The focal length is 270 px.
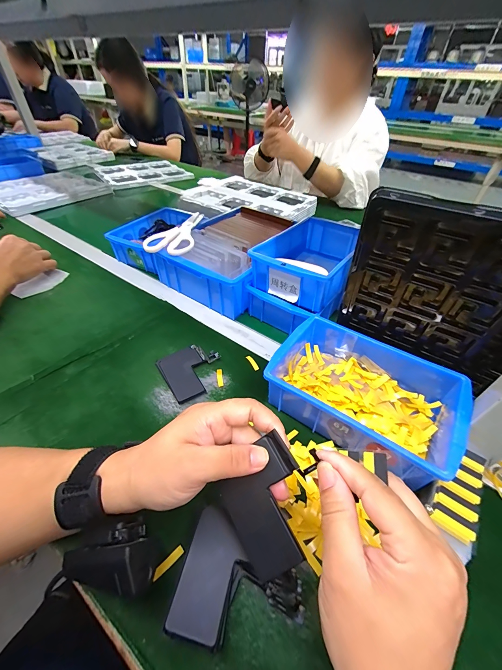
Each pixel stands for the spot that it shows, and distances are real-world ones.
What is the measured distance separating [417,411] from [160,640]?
32.5 cm

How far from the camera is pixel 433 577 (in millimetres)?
119

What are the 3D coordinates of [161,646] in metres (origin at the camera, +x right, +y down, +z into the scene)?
(-0.065, 0.225, 0.196)

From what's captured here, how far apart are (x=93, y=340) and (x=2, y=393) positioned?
0.411 feet

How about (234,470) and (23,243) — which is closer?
(234,470)

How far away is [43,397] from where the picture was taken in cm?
34.5

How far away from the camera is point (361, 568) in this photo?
13.1 centimetres

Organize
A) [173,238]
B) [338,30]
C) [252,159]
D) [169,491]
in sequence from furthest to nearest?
1. [252,159]
2. [338,30]
3. [173,238]
4. [169,491]

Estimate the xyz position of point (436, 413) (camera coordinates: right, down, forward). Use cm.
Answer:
(22.4, 9.4, 32.8)

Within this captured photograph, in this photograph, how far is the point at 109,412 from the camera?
0.339m

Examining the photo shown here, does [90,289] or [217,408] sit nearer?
[217,408]

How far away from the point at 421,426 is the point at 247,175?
1170 mm

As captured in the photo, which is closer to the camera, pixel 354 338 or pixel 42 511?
pixel 42 511

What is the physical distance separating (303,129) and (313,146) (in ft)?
0.274

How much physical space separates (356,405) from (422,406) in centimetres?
8.3

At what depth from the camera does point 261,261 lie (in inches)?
15.66

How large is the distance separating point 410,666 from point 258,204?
0.857 m

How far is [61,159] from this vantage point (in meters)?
1.286

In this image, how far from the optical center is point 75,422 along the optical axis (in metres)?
0.327

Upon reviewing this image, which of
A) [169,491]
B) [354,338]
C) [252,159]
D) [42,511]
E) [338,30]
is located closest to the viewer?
[169,491]

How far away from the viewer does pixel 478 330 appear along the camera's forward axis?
0.278 m

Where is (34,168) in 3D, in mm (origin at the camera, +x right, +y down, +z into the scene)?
(-851, -654, 1066)

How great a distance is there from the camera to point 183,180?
3.662 feet
